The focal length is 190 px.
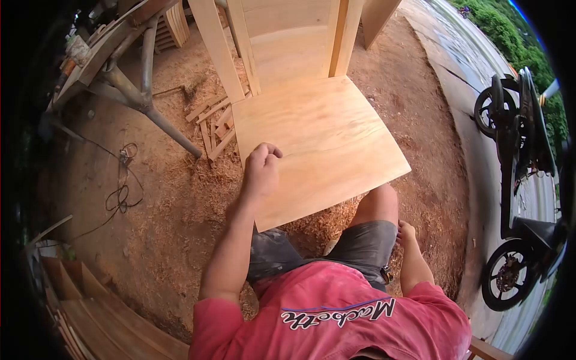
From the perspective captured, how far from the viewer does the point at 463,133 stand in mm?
806

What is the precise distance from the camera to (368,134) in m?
0.486

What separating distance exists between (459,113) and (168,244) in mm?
2060

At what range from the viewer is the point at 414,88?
0.998 metres

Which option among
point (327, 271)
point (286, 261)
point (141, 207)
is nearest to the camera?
point (327, 271)

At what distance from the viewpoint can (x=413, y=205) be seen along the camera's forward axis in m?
0.820

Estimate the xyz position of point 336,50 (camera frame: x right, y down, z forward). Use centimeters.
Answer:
(12.9, -39.0, 43.4)

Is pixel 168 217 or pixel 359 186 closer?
pixel 359 186

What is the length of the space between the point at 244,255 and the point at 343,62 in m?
0.611

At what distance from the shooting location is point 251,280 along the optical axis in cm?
51.8

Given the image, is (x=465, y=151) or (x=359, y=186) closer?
(x=359, y=186)

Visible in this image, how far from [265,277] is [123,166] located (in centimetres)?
126.2

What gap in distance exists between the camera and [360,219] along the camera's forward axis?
0.583m

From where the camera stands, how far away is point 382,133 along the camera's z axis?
0.489m

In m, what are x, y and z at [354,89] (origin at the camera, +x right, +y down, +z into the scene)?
(0.202, -0.302, 0.528)

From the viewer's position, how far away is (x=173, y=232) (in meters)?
0.832

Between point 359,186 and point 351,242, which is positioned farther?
point 351,242

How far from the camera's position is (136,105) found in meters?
0.427

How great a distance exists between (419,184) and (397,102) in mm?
567

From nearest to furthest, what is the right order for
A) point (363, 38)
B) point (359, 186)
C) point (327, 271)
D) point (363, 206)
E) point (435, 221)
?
point (327, 271) → point (359, 186) → point (363, 206) → point (435, 221) → point (363, 38)

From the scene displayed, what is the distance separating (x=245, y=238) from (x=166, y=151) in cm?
98.9

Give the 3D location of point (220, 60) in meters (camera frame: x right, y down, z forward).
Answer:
(-0.177, -0.297, 0.357)

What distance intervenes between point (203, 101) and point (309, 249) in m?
1.061
